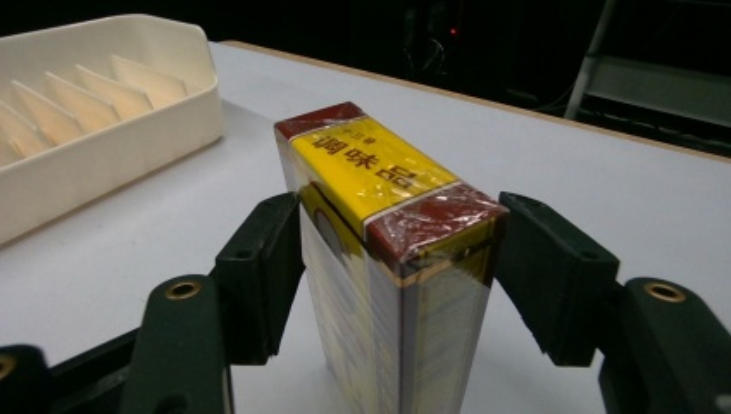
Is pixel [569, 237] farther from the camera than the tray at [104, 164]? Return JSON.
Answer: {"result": false}
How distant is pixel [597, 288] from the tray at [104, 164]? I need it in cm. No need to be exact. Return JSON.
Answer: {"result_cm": 30}
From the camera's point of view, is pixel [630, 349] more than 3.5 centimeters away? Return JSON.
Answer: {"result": true}
